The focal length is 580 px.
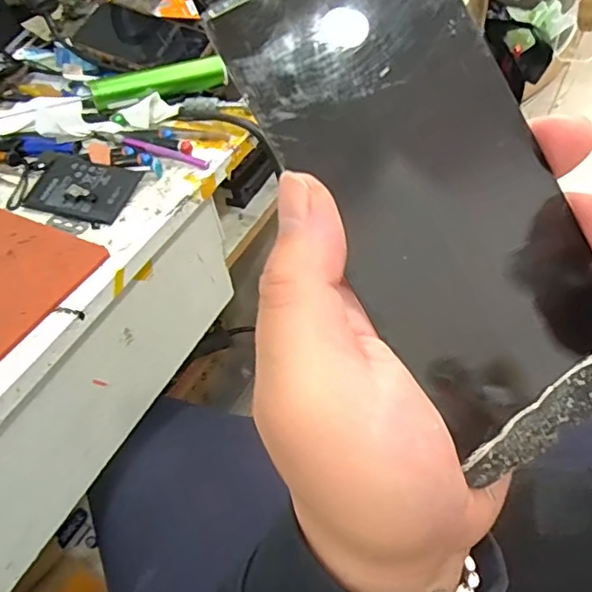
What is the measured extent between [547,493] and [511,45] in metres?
1.776

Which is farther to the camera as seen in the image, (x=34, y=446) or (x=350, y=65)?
(x=34, y=446)

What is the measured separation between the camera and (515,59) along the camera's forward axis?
1.823 meters

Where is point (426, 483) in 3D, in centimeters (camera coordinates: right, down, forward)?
(3.3, 4.7, 14.4)

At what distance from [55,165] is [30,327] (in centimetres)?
20.4

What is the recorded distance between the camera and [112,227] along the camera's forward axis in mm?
510

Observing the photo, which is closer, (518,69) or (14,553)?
(14,553)

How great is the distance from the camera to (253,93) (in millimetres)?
162

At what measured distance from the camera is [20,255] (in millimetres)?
486

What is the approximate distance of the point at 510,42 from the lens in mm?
1806

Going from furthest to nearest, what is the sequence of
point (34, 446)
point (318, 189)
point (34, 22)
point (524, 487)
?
1. point (34, 22)
2. point (34, 446)
3. point (524, 487)
4. point (318, 189)

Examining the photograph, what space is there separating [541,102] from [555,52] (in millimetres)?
278

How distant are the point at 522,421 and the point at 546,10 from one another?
2.104 metres

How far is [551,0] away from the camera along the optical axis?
6.376 feet

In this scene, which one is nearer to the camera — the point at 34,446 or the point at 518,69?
the point at 34,446

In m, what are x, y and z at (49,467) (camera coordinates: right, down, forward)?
(-0.204, 0.142, 0.477)

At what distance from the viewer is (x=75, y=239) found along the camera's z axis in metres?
0.499

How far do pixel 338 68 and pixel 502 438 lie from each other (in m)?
0.118

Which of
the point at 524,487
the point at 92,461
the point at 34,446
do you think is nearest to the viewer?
the point at 524,487

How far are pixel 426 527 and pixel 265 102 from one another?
0.122 m

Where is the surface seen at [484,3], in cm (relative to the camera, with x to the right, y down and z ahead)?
(51.3, -79.6, 156.7)

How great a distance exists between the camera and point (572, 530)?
1.164ft

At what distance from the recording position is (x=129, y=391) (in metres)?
0.544
